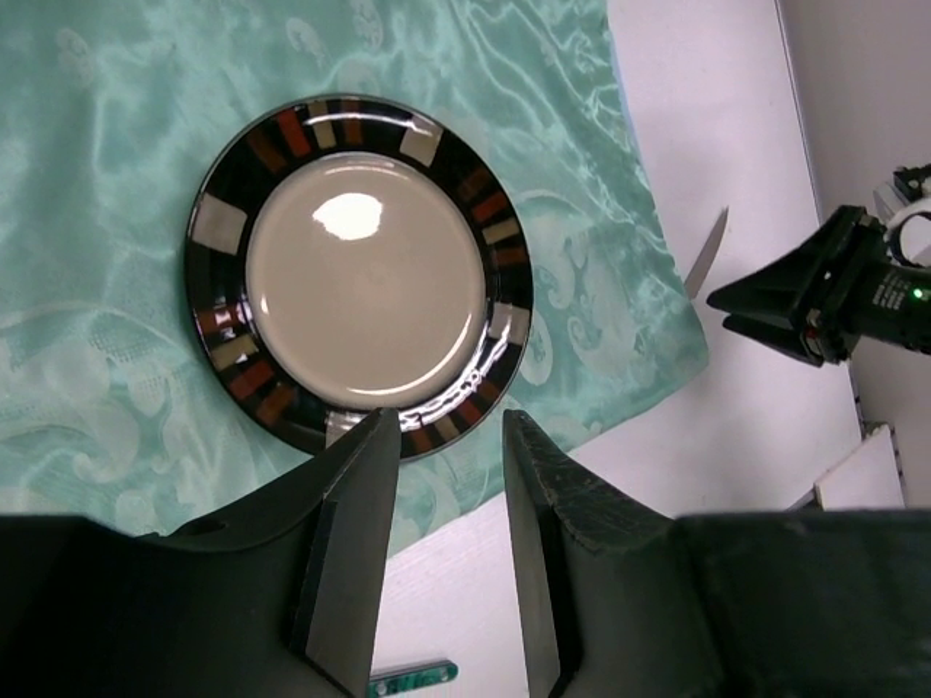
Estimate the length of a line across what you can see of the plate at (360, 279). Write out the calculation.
True size ≈ 22.1 cm
Opposite edges: (185, 277), (531, 277)
Apparent size = 531 - 185 = 346 px
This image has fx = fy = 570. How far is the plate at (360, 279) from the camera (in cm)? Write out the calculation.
Distance = focal length × true size / apparent size = 570 × 22.1 / 346 = 36.4 cm
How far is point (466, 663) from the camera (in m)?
0.393
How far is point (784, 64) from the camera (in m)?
0.643
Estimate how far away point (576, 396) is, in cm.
45.1
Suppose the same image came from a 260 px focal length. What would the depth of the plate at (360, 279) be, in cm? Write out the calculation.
Distance = focal length × true size / apparent size = 260 × 22.1 / 346 = 16.6 cm
